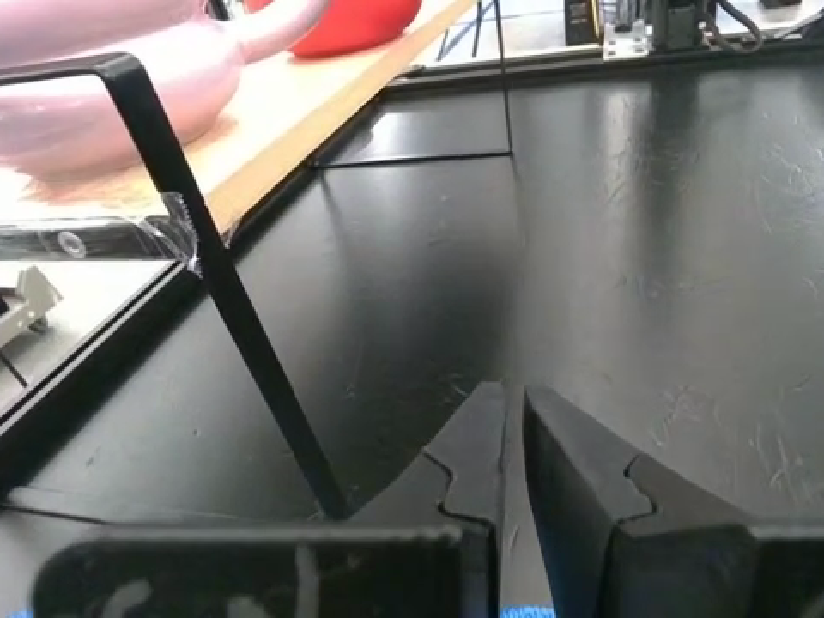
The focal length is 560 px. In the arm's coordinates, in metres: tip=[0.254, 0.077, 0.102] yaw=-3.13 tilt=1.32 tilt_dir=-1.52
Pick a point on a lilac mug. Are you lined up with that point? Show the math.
Lilac mug: at (40, 129)
Spot straight below the gripper: below the image
Gap right in the image ≈ -0.108 m
Gap up in the image ≈ 0.058 m
Image right, in the arm's axes = (cos(yaw), sin(yaw)) = (cos(-3.13), sin(-3.13)) = (-1.000, -0.012)
Image up, in the arm's axes = (-sin(yaw), cos(yaw)) = (0.012, -1.000)
Move = gap right × image right + gap up × image up = -0.108 × (-1.000, -0.012) + 0.058 × (0.012, -1.000) = (0.109, -0.057) m
Goal = tip + move = (0.254, 0.077) + (0.109, -0.057) = (0.363, 0.020) m
Distance to move = √(0.109² + (-0.057)²) = 0.123 m
Lined up (within 0.02 m)? 0.123 ≥ 0.02, so no
